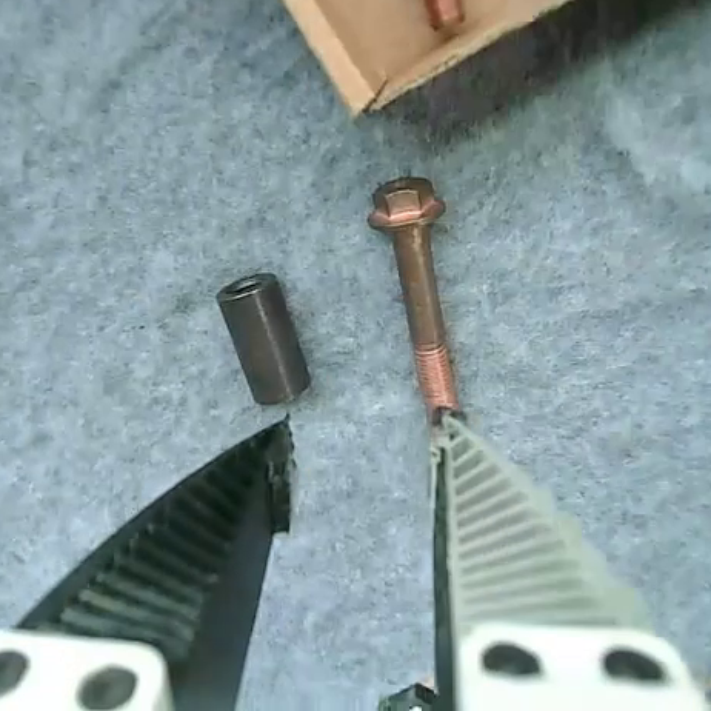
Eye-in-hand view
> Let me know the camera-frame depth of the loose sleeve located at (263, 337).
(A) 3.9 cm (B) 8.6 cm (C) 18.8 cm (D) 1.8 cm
C
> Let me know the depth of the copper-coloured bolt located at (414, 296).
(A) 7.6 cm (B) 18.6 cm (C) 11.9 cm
B
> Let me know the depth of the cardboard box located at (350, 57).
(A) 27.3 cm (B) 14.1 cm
B
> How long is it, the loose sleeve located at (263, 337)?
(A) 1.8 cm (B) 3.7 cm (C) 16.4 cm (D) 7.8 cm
B
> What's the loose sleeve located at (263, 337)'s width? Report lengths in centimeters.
1.7 cm
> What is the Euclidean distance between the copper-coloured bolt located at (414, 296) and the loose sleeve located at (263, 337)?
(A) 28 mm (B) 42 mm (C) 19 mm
B
